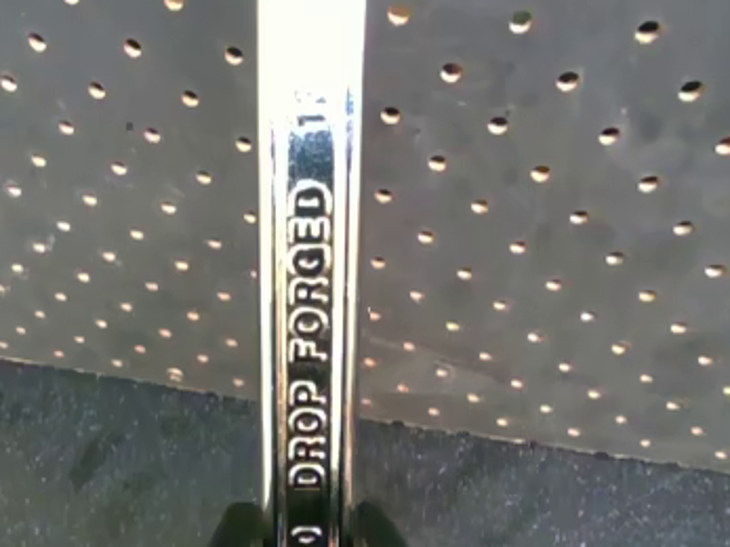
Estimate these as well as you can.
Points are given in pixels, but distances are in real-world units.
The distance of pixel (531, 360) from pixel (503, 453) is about 5 centimeters.
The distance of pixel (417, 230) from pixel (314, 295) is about 12 centimeters.
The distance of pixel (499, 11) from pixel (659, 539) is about 20 centimeters.
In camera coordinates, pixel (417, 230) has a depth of 20 centimeters.
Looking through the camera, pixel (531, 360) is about 24 centimeters away.
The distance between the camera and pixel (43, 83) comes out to 18 centimeters.
